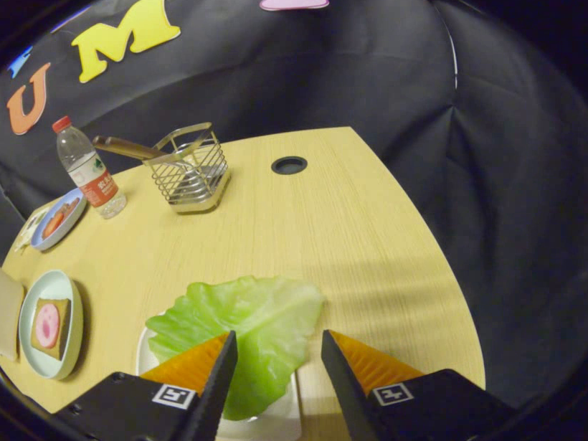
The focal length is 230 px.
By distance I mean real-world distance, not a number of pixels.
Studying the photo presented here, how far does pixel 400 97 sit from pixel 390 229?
52.1 centimetres

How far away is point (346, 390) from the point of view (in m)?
0.075

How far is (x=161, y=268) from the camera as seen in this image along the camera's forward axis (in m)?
0.227

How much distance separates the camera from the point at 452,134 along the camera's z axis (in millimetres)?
503

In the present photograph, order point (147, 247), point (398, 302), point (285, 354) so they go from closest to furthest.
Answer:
point (285, 354)
point (398, 302)
point (147, 247)

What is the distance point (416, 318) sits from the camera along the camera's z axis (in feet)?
0.506

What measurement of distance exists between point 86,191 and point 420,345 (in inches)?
19.66

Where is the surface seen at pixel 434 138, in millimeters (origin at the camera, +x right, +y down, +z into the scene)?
(421, -287, 555)

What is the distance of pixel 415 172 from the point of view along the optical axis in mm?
651

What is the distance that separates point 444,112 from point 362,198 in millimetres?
532

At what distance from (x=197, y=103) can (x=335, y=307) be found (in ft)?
2.021

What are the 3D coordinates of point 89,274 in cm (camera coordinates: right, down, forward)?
(-29.2, 8.4, 22.4)

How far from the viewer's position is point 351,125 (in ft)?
1.948

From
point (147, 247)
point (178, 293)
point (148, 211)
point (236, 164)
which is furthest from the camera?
point (236, 164)

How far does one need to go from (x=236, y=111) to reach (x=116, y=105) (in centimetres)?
37.7

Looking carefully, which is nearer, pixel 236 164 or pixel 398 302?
pixel 398 302

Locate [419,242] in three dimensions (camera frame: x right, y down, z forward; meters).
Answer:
(0.134, 0.024, 0.219)

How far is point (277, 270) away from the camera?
0.212 meters

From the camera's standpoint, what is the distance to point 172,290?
0.664 ft

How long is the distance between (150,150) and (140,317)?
0.213m

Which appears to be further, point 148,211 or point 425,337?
point 148,211

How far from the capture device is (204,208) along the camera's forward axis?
0.287 metres

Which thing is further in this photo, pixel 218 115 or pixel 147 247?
pixel 218 115
